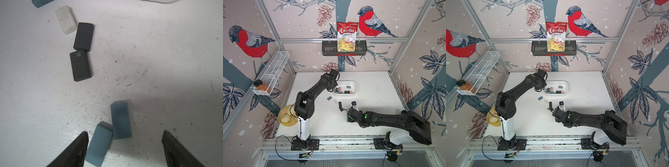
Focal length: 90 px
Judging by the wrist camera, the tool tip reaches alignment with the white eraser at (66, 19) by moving up.
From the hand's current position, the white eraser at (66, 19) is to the left.
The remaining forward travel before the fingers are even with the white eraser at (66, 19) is 12.8 cm.
